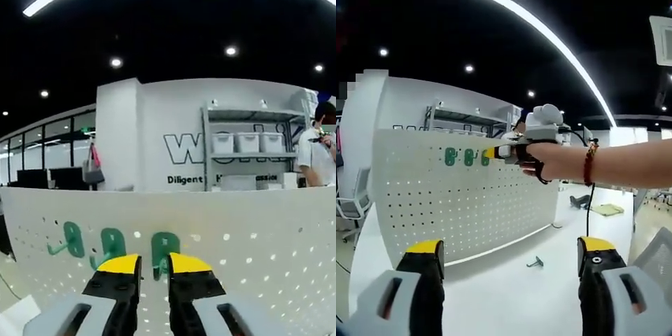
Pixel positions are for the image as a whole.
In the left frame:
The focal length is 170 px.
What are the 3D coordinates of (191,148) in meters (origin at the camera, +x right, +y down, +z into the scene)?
(0.349, -0.299, 2.554)

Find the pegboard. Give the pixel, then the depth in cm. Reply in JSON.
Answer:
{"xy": [280, 234], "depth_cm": 12.1}

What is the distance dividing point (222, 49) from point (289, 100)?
1.466 metres

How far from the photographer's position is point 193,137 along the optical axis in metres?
2.545

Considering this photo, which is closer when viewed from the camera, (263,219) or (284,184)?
(263,219)

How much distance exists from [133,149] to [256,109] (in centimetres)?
177.3

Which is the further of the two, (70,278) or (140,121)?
(140,121)

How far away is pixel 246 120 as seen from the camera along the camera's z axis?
2.347 metres

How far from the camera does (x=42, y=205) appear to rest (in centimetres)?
16.2

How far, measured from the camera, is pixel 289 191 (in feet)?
0.391

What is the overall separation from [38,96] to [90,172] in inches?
102.51

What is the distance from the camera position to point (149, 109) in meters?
2.646

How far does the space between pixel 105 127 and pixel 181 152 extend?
122.7cm

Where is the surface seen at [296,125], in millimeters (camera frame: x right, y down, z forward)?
(2230, -747, 2258)

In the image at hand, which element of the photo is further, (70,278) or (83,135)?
(83,135)

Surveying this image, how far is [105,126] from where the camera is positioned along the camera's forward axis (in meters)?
2.450

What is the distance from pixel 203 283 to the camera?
69 millimetres

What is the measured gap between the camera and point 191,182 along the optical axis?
2563 mm
